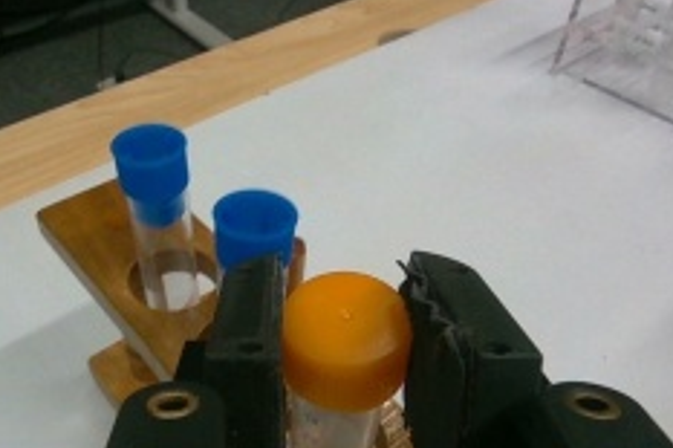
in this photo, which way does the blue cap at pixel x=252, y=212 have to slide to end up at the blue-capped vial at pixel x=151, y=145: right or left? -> left
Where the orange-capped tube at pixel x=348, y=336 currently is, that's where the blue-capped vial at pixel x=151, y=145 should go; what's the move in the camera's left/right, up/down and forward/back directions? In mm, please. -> right: 37 millimetres, then down: 37 millimetres, then back: 50 millimetres
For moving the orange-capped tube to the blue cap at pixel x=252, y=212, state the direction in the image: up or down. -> up
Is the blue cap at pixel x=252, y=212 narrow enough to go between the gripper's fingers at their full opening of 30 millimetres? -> yes
